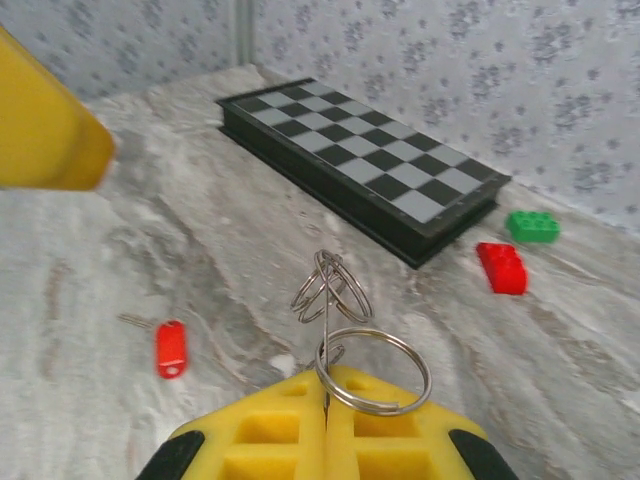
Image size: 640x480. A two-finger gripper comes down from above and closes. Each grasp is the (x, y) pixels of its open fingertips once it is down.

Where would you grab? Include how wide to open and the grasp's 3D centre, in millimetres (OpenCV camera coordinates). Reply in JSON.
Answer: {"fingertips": [[467, 282], [528, 258]], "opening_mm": 87, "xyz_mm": [179, 30, 391]}

